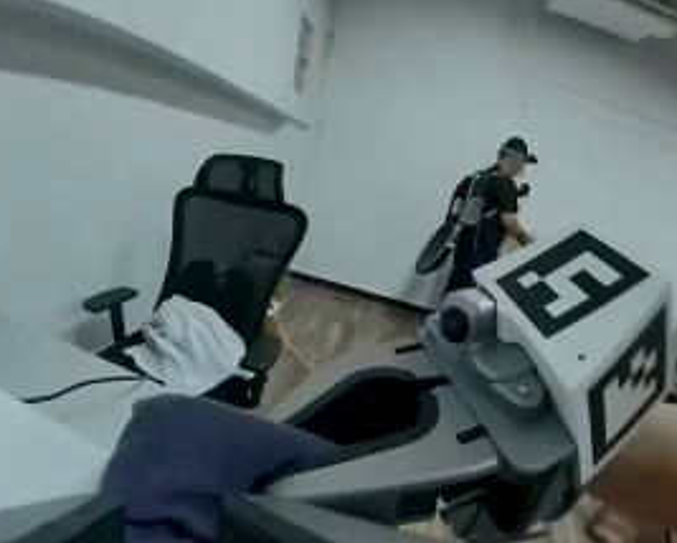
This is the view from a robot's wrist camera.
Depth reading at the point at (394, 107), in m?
3.52 meters, roughly.
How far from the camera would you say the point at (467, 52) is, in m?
Close to 3.38 meters.
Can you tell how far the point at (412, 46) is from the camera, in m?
The depth is 3.40 meters.
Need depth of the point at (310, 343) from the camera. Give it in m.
The point at (310, 343) sits about 2.70 meters away.
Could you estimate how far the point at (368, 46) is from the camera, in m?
Approximately 3.43 meters.
